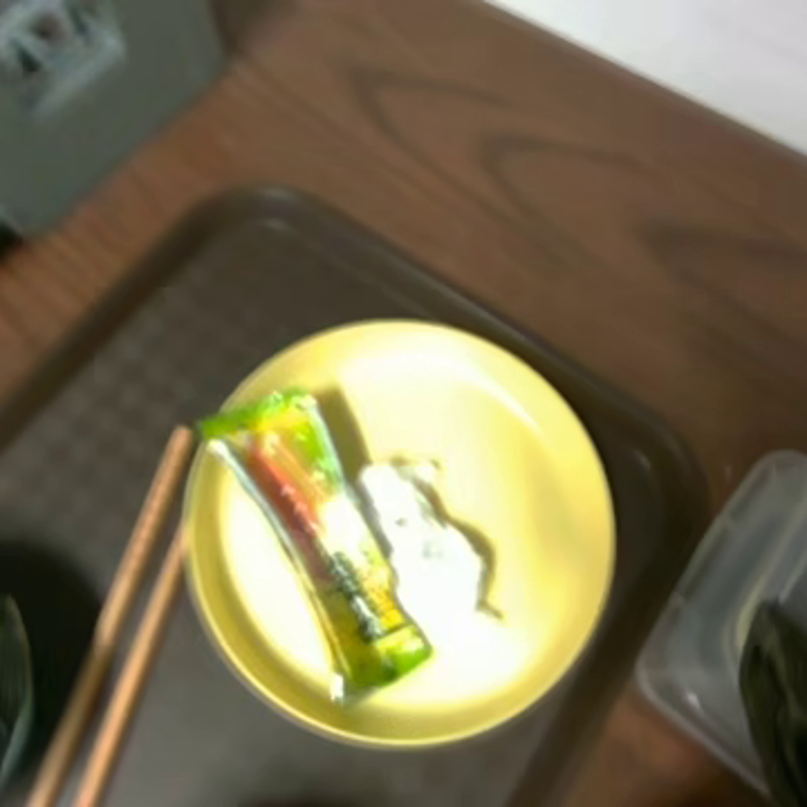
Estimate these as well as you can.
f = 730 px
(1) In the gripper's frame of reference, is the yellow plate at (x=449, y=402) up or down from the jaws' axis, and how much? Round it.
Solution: Down: 7 cm.
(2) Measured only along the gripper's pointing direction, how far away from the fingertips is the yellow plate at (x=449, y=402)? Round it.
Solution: 25 cm.
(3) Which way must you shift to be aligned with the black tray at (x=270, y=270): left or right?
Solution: Left.
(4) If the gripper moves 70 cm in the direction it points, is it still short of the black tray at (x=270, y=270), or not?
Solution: No.
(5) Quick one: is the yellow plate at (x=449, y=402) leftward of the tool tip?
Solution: No.
